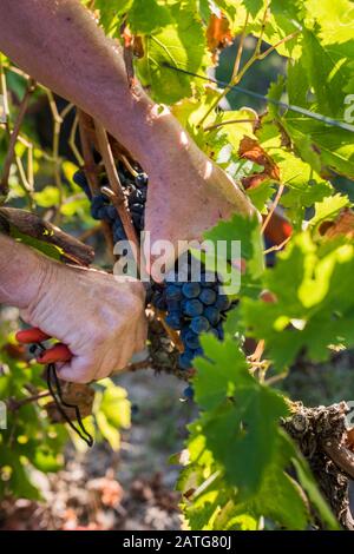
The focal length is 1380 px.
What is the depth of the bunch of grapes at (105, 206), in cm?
118.5
